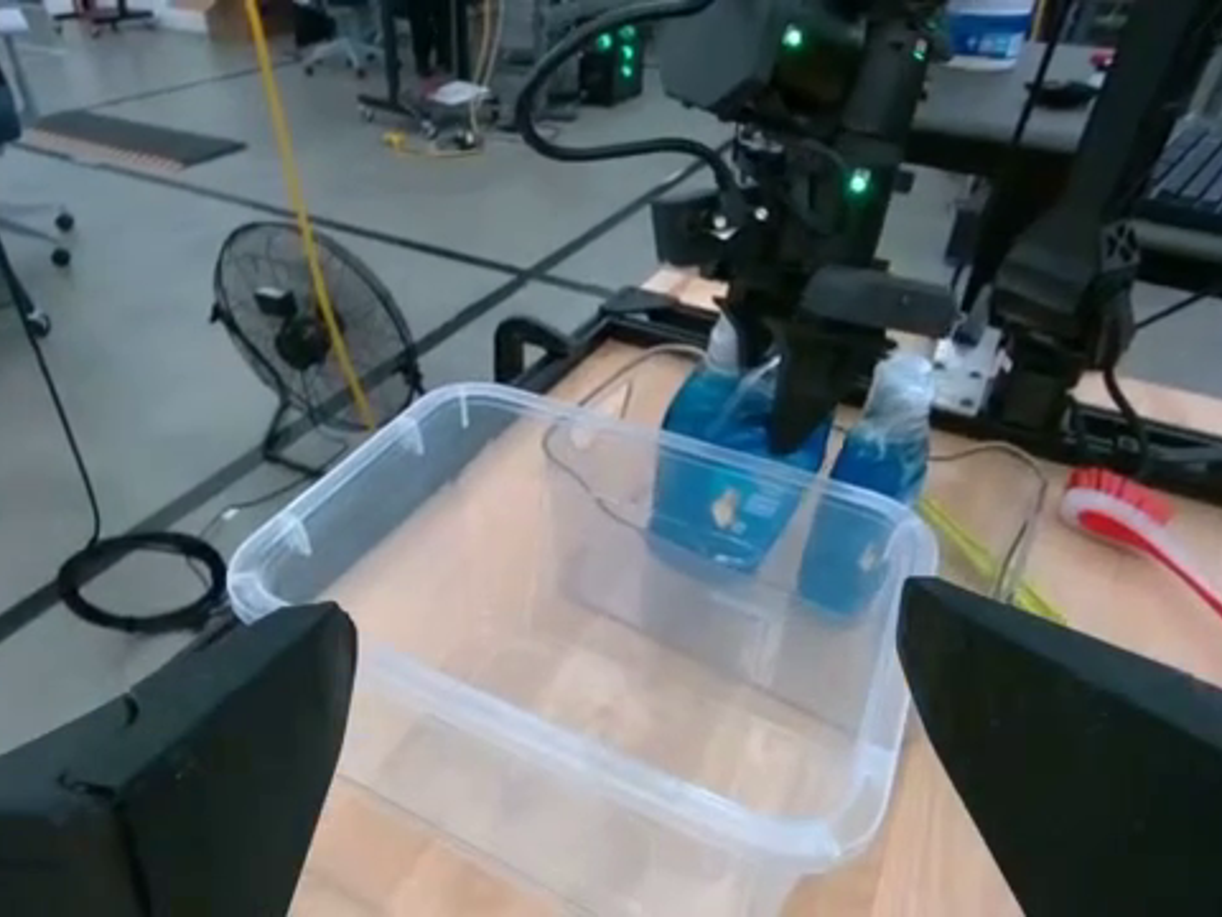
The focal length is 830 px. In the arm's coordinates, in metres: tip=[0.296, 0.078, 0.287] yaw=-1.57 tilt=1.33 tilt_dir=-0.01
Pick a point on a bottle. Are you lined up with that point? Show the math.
Bottle: pixel (879, 462)
Going straight down, the gripper lands: below the image
Error right in the image ≈ 0.175 m
Error up in the image ≈ 0.289 m
Image right, in the arm's axes = (cos(yaw), sin(yaw)) = (cos(-1.57), sin(-1.57)) = (0.001, -1.000)
Image up, in the arm's axes = (-sin(yaw), cos(yaw)) = (1.000, 0.001)
Move = error right · image right + error up · image up = 0.175 · (0.001, -1.000) + 0.289 · (1.000, 0.001) = (0.289, -0.175) m
New position = tip + move = (0.296, 0.078) + (0.289, -0.175) = (0.585, -0.097) m
Distance to move = √(0.289² + (-0.175)²) = 0.338 m
Lined up (within 0.02 m)? 0.338 ≥ 0.02, so no
